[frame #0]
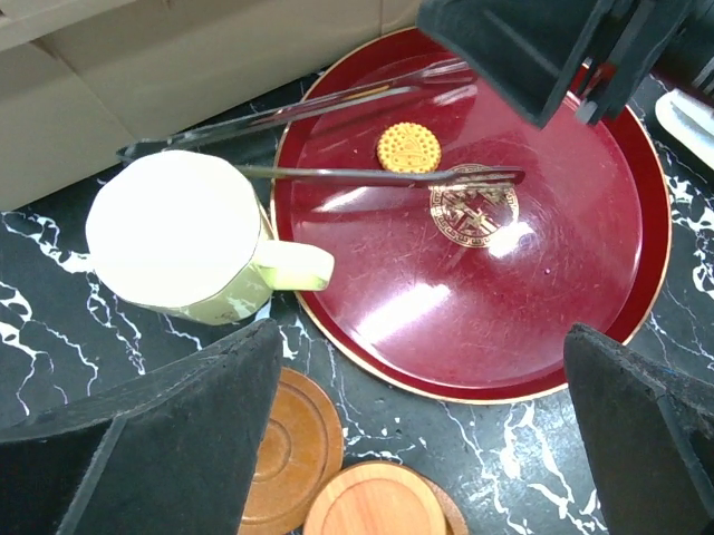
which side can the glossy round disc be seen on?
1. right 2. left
1
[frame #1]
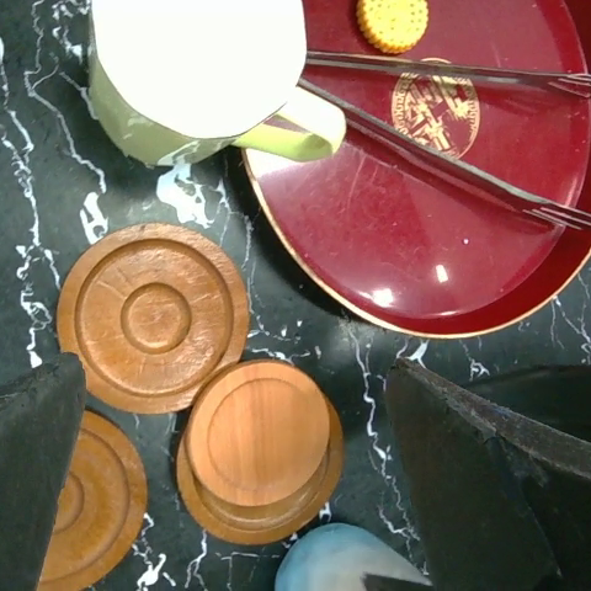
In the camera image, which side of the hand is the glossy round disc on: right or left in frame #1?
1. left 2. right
1
